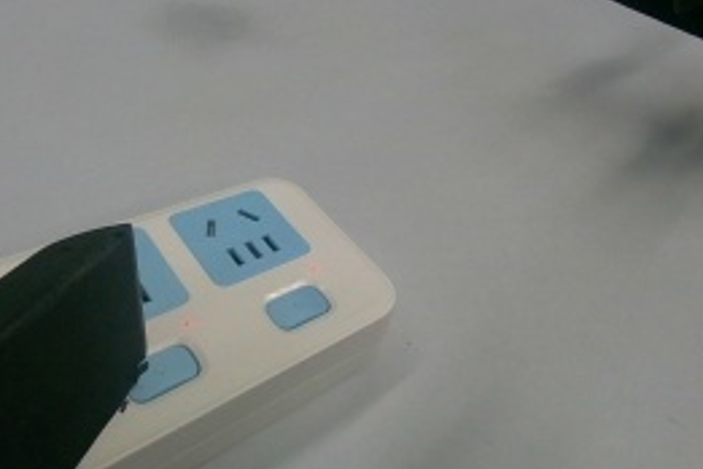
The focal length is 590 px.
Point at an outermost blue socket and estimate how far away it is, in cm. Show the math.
Location: (243, 238)
Edge pixels: (194, 252), (284, 216)
Size in the image = √((284 - 194)² + (252 - 216)²) = 97 px
True size ≈ 3.3 cm
Distance from the camera = focal length · true size / size in the image = 590 · 3.3 / 97 = 20.1 cm
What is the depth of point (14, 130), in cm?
24.4
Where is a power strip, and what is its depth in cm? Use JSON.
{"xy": [265, 292], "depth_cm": 17.3}
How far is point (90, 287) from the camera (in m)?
0.076
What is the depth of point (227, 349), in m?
0.156
